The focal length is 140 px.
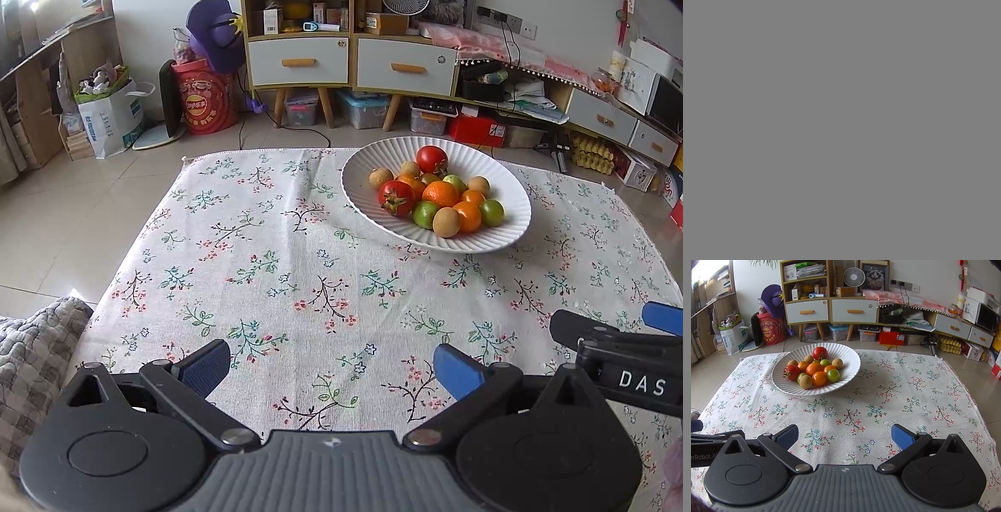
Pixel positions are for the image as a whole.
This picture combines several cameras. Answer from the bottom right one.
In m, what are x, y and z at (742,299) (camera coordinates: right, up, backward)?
(-1.149, 1.045, -1.058)

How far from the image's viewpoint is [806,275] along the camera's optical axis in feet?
2.588

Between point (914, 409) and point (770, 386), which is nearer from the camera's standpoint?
point (914, 409)

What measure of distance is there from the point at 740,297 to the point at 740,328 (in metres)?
0.419

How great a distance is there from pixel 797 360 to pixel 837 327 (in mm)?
925

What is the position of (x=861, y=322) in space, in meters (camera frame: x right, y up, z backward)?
(0.135, 0.558, -1.068)

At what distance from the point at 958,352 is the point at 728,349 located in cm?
248.7

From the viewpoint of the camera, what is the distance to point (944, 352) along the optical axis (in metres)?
1.144

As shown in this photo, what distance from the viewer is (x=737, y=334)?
1.110 meters

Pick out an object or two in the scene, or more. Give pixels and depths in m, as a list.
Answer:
- largest [815, 369]: 0.303 m

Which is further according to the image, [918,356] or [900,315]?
[900,315]

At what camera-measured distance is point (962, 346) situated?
1.107m

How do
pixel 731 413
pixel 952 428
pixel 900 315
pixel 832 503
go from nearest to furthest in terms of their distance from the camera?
pixel 832 503 → pixel 952 428 → pixel 731 413 → pixel 900 315

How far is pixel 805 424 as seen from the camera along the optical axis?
253 millimetres

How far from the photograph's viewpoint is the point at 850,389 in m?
0.319

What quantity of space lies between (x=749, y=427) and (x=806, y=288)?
1.211m

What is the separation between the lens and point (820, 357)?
13.53 inches

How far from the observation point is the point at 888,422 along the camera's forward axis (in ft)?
0.834
